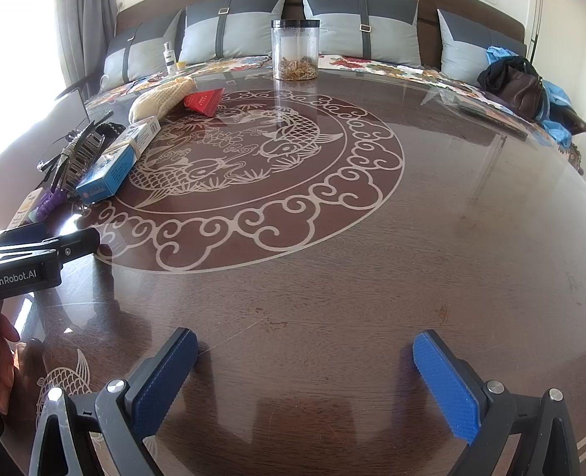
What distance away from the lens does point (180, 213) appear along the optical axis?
17.3cm

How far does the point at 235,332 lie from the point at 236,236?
6.1 cm

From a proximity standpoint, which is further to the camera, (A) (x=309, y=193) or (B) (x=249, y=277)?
(A) (x=309, y=193)

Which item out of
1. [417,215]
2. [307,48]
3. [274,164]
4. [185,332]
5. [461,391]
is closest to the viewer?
[461,391]

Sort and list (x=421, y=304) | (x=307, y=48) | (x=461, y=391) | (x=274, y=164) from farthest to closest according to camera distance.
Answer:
(x=307, y=48) > (x=274, y=164) > (x=421, y=304) > (x=461, y=391)

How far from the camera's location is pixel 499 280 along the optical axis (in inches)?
5.00

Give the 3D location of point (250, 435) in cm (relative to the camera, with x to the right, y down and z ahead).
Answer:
(-1.9, 8.3, 8.4)

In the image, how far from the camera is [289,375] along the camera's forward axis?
0.336ft

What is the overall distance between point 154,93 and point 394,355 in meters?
0.378

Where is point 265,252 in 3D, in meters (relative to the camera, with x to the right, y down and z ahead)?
(-0.016, 0.008, 0.147)

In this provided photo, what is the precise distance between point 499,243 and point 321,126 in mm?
204

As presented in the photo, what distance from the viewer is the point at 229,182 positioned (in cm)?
19.3

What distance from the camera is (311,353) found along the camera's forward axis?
0.357ft

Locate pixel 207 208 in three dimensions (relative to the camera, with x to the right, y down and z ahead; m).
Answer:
(-0.061, -0.021, 0.175)

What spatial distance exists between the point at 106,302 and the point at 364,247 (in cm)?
16.6

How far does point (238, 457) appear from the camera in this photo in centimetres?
7.7

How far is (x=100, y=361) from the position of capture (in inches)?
4.01

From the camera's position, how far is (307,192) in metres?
0.181

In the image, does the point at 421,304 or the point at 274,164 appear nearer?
the point at 421,304

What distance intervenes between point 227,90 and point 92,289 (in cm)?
37.3

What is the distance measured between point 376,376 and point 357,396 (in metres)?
0.013

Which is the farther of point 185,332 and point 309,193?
point 309,193

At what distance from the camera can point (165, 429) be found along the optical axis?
83 millimetres
